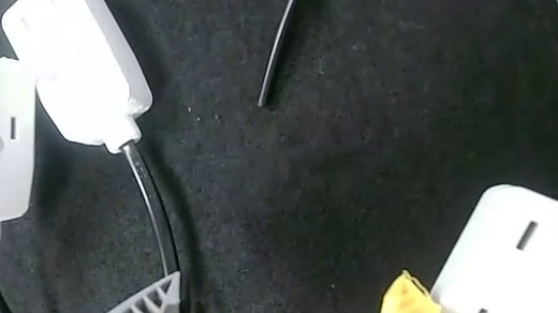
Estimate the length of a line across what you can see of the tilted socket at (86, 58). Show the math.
True span ≈ 3.1 cm
Endpoints: (38, 85), (124, 37)
Span in pixels = √((124 − 38)² + (85 − 37)²) = 98 px
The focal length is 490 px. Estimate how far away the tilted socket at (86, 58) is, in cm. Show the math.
Depth = focal length × true span ÷ span in pixels = 490 × 3.1 ÷ 98 = 15.5 cm
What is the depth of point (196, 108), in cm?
15.0
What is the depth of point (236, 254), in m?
0.150
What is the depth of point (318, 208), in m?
0.142
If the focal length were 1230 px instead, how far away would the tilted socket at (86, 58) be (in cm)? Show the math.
Depth = focal length × true span ÷ span in pixels = 1230 × 3.1 ÷ 98 = 38.9 cm
